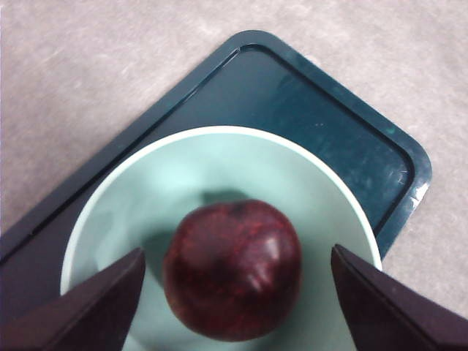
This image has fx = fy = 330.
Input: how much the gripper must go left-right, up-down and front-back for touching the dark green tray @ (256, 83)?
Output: The dark green tray is 0 in right, 2 in up and 5 in forward.
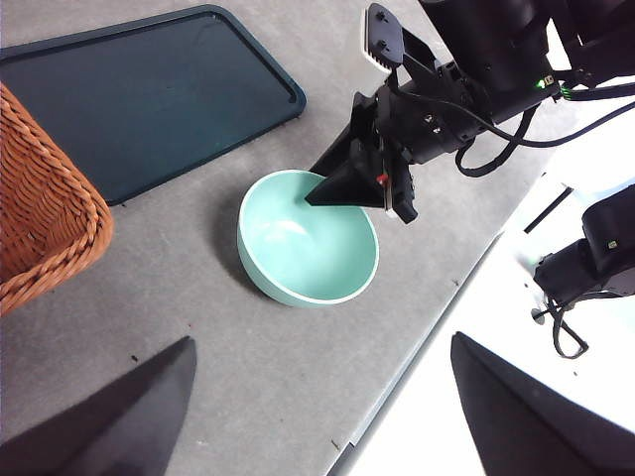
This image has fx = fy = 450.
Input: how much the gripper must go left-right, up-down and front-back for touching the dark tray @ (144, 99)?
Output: The dark tray is 6 in left, 2 in up and 13 in forward.
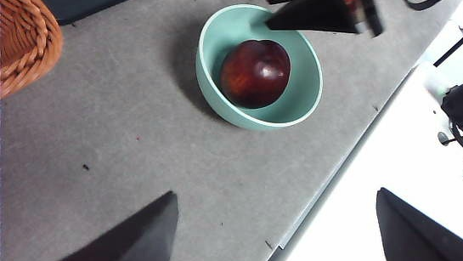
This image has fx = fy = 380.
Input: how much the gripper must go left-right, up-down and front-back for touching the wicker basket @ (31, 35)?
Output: The wicker basket is 6 in left, 1 in up and 6 in forward.
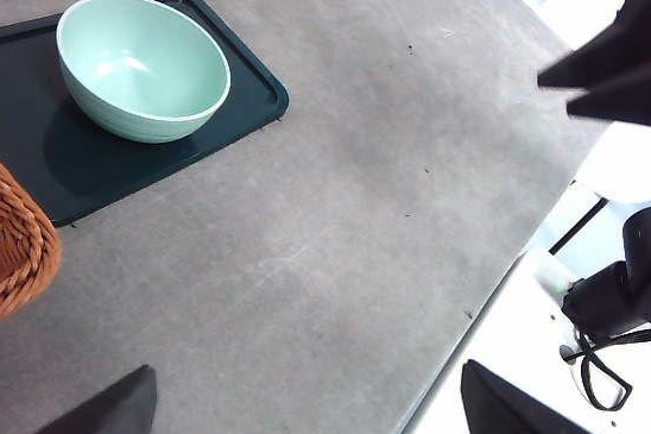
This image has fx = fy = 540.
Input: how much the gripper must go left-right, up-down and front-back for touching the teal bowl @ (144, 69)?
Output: The teal bowl is 5 in left, 2 in up and 15 in forward.
